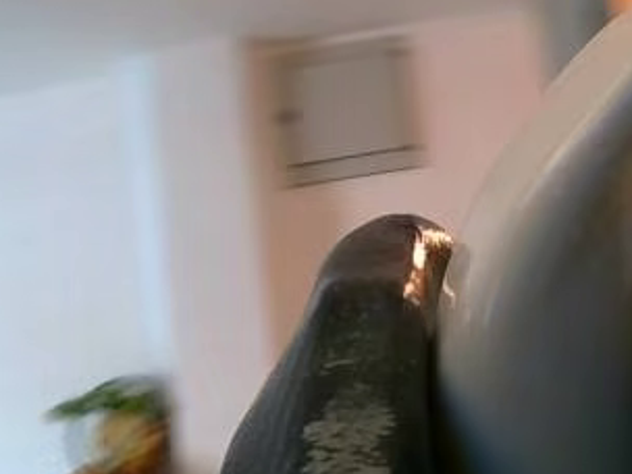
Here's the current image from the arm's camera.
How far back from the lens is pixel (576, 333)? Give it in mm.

It's roughly 62mm from the lens.

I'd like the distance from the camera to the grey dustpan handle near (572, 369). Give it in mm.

62mm, roughly.

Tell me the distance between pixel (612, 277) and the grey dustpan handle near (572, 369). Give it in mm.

My estimate is 8mm.

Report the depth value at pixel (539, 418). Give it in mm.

Somewhere near 63mm.

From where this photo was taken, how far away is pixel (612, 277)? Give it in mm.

Its depth is about 62mm.

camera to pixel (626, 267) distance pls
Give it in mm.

62mm, roughly.

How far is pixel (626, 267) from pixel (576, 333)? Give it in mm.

I get 6mm.

